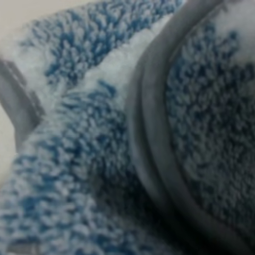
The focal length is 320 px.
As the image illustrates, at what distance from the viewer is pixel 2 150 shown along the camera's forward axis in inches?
4.95

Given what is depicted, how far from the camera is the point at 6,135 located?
126 millimetres

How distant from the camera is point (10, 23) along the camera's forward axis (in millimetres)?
125

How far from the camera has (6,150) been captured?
0.414 ft

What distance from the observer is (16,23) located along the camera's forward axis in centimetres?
12.6

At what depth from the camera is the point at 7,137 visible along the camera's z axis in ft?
0.41

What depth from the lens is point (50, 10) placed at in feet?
0.42
